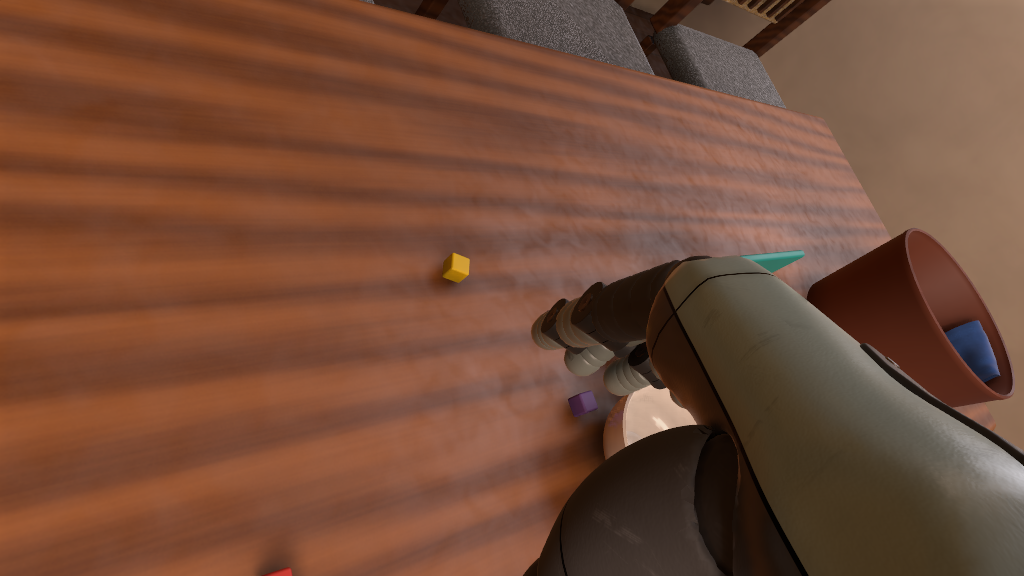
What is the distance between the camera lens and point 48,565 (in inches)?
11.86

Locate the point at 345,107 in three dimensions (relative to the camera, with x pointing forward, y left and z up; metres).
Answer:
(0.547, 0.151, 0.163)

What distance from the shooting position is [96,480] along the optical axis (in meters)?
0.327

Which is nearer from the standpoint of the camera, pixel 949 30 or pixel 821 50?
pixel 949 30

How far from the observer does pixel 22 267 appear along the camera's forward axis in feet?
1.144

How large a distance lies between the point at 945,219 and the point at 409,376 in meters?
2.451

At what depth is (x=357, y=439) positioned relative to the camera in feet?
1.383

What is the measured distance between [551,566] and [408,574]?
33.4cm

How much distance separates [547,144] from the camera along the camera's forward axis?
706 mm

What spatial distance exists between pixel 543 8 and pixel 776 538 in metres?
1.422

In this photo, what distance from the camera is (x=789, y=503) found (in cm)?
7.6

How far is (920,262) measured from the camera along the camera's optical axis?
947 millimetres

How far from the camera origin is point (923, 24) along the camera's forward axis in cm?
222.7

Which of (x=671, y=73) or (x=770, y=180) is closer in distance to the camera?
(x=770, y=180)

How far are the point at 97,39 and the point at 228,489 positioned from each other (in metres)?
0.335

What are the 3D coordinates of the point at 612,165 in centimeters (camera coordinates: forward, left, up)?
(77.0, -12.8, 15.6)

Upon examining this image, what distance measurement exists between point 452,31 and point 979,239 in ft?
7.463

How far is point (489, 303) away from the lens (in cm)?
54.7

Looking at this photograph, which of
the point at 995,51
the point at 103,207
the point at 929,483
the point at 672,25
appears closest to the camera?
the point at 929,483

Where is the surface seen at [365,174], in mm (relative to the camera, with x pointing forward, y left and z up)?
(527, 128, 99)

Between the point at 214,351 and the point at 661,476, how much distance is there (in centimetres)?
36.7

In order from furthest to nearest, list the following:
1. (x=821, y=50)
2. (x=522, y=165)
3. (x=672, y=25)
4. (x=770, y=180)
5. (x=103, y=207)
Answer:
(x=821, y=50) → (x=672, y=25) → (x=770, y=180) → (x=522, y=165) → (x=103, y=207)

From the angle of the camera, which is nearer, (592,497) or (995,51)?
(592,497)
